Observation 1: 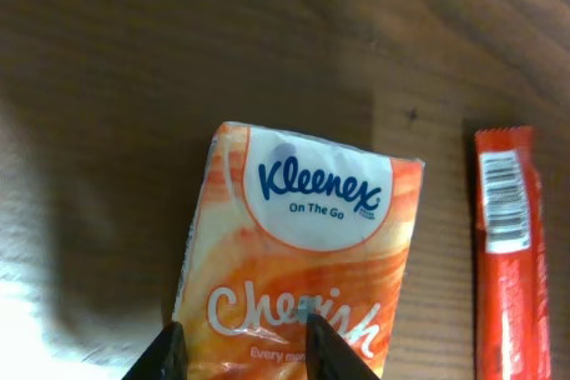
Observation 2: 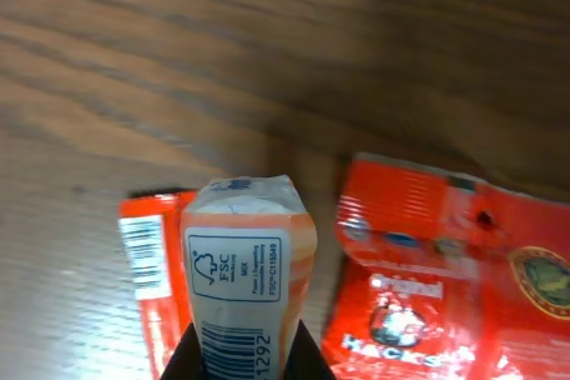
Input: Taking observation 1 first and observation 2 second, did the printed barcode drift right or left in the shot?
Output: Left
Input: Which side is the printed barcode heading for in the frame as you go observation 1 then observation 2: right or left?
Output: Left
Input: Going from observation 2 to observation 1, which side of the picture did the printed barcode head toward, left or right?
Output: Right
